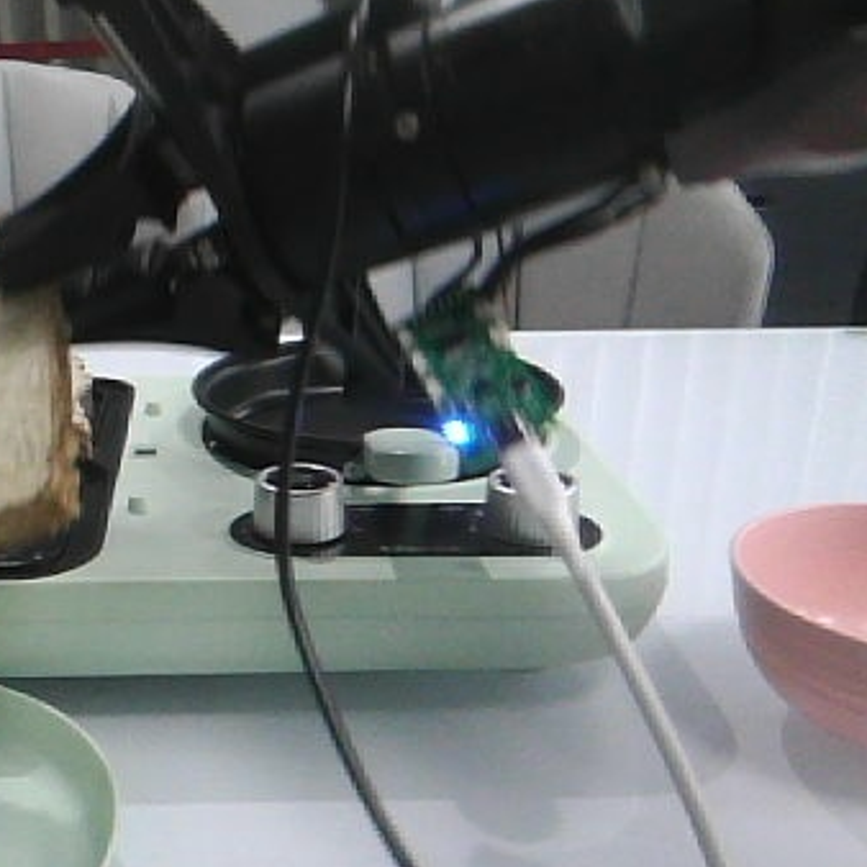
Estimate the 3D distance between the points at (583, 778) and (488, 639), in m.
0.056
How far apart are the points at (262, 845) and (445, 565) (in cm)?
11.6
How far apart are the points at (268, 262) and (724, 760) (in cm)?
24.1
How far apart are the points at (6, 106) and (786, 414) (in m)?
1.361
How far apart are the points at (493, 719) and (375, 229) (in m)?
0.212
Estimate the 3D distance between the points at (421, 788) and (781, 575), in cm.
17.4
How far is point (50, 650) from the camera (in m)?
0.430
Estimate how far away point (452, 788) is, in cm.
41.7
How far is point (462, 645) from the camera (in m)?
0.432
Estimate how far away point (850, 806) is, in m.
0.405
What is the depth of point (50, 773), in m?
0.406
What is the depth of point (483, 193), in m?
0.294
